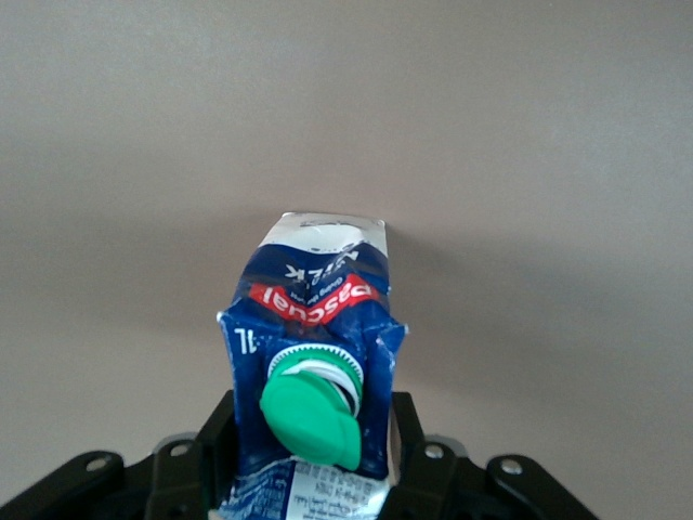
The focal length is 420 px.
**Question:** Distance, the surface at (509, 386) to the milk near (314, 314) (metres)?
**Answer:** 0.252 metres

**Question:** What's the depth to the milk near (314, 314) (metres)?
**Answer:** 0.146 metres

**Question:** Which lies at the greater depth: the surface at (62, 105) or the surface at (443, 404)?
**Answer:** the surface at (443, 404)

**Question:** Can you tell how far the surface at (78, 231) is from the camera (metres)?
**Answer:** 0.312 metres

